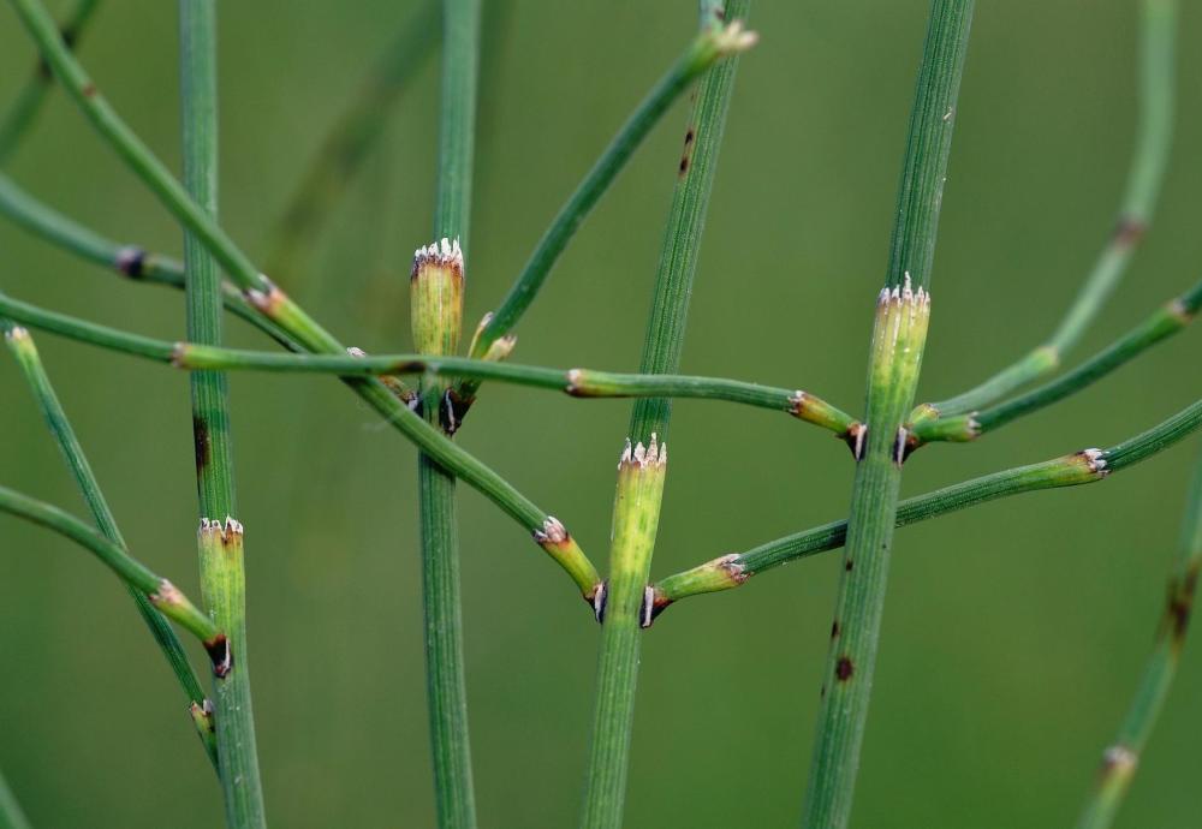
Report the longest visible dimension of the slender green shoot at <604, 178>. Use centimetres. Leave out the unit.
3.0
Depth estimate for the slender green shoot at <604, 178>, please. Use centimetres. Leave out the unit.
11.8
